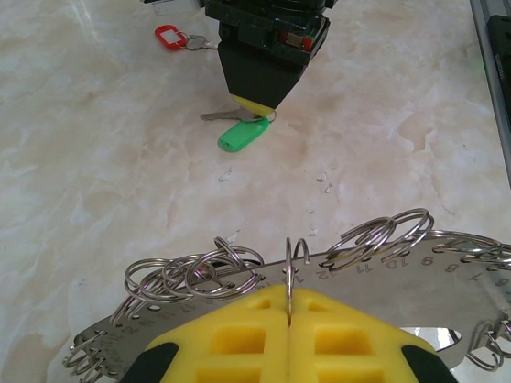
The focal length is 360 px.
Quick one: fingertip distance to the red key at column 169, row 38, in cm?
=> 35.1
